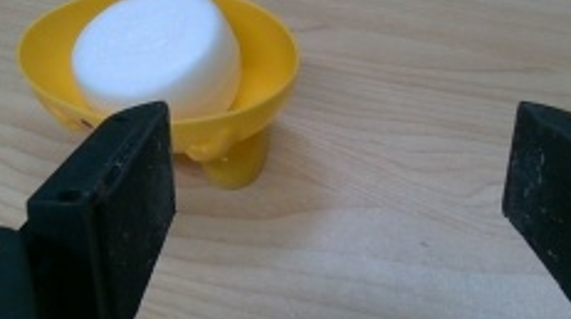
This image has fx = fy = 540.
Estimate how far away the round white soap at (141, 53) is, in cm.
21.1
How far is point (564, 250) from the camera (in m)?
0.09
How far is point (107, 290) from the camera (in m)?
0.07
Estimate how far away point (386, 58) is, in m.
0.27
